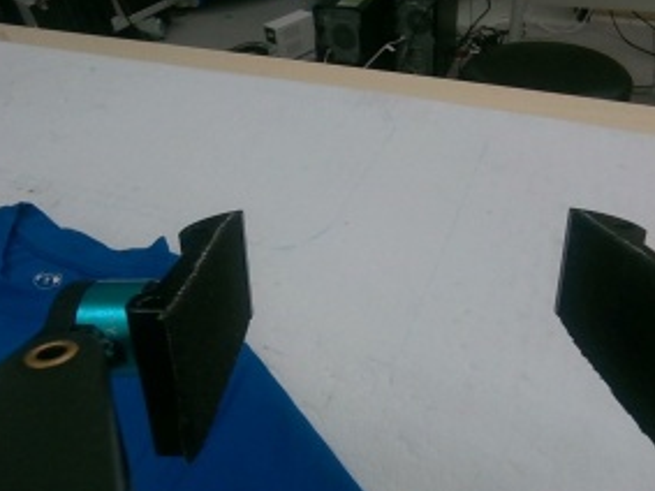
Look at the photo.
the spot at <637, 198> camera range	30.2 cm.
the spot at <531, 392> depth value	21.9 cm.
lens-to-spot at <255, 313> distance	27.1 cm.
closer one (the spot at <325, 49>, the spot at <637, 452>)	The spot at <637, 452>.
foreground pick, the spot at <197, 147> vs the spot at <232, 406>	The spot at <232, 406>.
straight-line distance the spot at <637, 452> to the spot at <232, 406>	17.0 cm.
